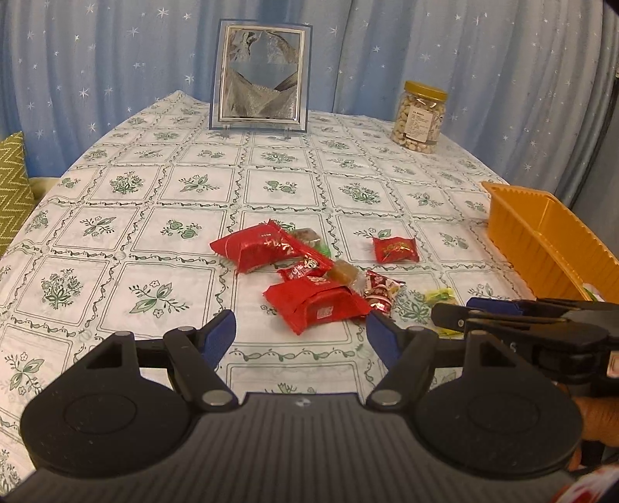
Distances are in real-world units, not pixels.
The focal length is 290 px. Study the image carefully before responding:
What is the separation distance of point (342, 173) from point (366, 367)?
0.283 m

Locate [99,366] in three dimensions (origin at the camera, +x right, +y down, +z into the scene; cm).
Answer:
(-6.2, 3.7, 6.8)

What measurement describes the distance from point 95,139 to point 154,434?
0.957 m

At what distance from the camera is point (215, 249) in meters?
0.233

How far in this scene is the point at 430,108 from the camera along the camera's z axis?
19.33 inches

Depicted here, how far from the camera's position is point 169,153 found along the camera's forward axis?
1.275ft

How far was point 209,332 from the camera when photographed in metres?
0.104

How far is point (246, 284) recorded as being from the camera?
226 mm

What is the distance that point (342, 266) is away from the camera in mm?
235

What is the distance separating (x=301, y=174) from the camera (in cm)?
37.7

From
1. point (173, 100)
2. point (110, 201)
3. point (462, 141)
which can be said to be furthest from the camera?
point (462, 141)

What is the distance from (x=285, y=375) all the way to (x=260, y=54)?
1.638ft

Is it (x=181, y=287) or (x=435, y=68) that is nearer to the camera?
(x=181, y=287)

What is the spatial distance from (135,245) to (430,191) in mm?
388

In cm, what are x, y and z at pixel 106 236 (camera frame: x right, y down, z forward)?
(-19.5, -0.9, 24.3)

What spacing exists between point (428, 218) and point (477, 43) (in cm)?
80.7

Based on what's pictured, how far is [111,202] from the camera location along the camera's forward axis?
11.25 inches

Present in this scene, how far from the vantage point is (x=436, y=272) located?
26.5 cm

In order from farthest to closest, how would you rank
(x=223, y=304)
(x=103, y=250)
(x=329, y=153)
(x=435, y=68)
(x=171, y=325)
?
(x=435, y=68) → (x=329, y=153) → (x=103, y=250) → (x=223, y=304) → (x=171, y=325)

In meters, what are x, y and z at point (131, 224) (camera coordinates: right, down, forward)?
(-0.174, -0.021, 0.261)

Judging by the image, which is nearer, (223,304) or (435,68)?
(223,304)

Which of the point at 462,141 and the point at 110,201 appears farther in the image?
the point at 462,141

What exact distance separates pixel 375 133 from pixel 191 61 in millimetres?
506
